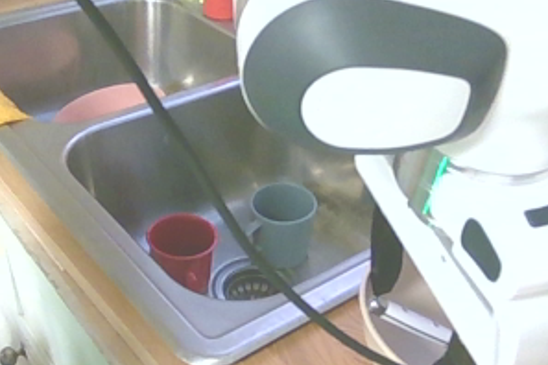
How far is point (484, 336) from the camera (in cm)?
40.4
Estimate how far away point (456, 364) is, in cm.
46.0
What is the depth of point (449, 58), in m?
0.291
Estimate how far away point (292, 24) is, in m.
0.295
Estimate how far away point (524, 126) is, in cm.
33.8
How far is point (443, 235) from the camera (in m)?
0.430
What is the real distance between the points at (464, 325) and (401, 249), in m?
0.114
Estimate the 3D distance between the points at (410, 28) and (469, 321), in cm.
20.0
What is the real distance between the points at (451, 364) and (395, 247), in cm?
9.6
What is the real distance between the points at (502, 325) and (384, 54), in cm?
16.8
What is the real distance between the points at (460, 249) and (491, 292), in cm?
2.9
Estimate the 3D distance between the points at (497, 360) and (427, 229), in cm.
8.9
